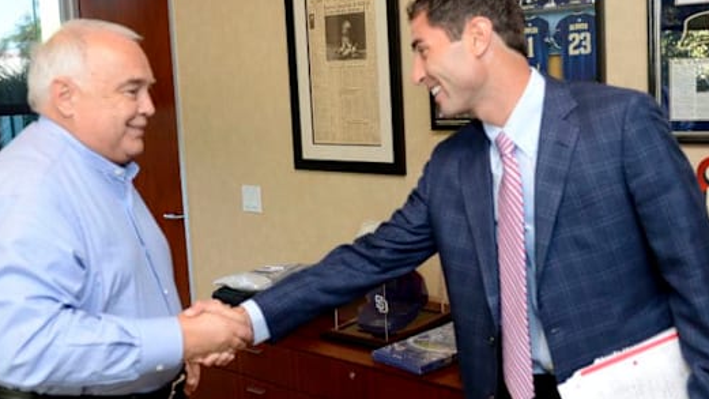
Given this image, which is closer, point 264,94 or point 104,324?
point 104,324

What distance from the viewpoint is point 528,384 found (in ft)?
5.12

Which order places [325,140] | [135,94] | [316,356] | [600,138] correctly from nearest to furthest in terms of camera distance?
[600,138]
[135,94]
[316,356]
[325,140]

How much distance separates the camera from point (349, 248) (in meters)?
1.96

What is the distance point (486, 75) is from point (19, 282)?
97 cm

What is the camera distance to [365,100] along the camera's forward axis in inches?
114

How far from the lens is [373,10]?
2.77m

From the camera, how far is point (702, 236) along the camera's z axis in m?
1.36

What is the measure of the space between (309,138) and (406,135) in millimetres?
488

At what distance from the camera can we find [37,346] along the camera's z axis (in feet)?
4.58

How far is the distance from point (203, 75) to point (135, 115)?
1850 mm

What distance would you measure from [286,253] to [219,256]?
1.50ft

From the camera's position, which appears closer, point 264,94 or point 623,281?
point 623,281

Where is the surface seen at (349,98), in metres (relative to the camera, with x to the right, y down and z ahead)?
(-0.02, -0.39, 2.93)

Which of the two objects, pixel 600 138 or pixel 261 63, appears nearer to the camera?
pixel 600 138

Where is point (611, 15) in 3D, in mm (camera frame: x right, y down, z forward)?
(766, -547, 2211)

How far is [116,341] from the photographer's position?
1.45 metres

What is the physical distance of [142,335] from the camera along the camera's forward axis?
4.90 ft

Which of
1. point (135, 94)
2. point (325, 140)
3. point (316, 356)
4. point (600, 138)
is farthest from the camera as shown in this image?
point (325, 140)

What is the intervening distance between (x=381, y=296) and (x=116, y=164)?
1.10 meters

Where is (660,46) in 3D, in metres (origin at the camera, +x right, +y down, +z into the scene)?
(0.87, -0.43, 2.11)

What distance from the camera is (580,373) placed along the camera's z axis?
1446mm

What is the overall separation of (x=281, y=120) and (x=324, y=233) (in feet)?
1.68
